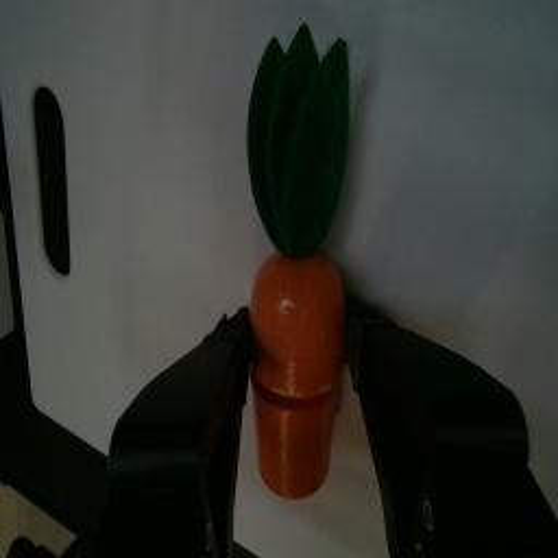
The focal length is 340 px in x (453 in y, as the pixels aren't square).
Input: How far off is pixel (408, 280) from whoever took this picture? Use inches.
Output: 5.7
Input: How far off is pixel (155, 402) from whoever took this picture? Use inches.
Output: 3.1
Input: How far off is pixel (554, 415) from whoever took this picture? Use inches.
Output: 5.5
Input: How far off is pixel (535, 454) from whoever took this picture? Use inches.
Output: 5.7
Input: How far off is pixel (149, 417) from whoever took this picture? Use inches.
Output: 3.0
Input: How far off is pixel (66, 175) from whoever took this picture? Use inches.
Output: 7.9
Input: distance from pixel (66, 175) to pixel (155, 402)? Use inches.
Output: 6.7
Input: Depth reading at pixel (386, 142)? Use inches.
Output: 5.3
